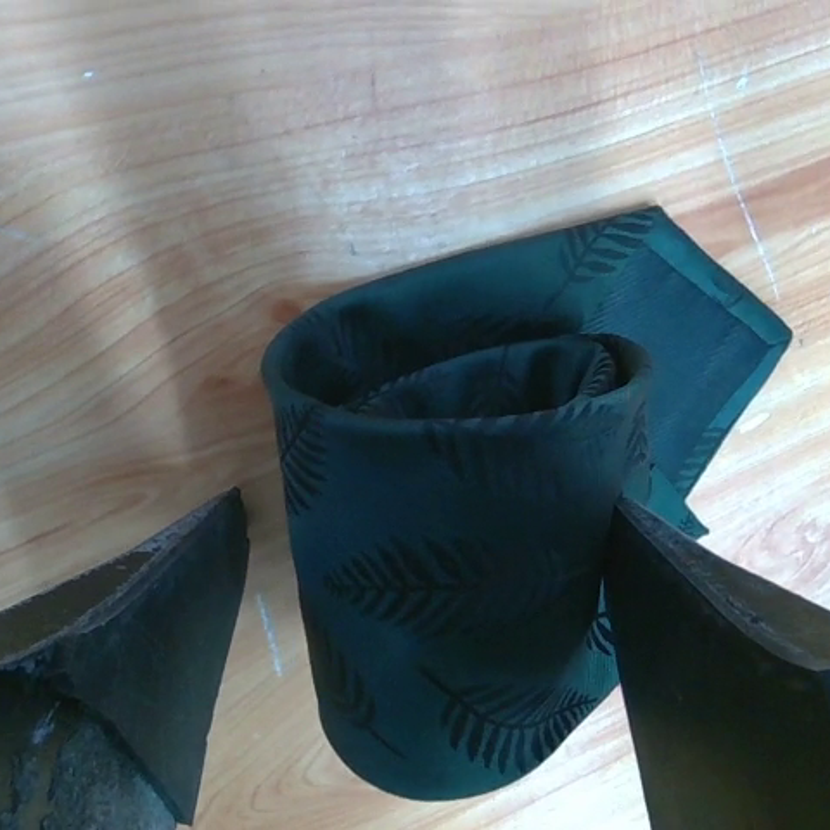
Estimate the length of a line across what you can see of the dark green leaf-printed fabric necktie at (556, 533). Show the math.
Real size ≈ 9.0 cm
Endpoints: (493, 247), (595, 704)
Size in the image = √((595 − 493)² + (704 − 247)²) = 468 px
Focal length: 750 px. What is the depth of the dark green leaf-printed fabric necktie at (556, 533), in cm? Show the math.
Depth = focal length × real size ÷ size in the image = 750 × 9.0 ÷ 468 = 14.4 cm
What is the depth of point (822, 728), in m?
0.066
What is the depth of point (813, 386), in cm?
19.8
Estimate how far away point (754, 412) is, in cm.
19.3
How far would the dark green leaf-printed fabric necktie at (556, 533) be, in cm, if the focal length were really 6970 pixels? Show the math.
Depth = focal length × real size ÷ size in the image = 6970 × 9.0 ÷ 468 = 134.0 cm
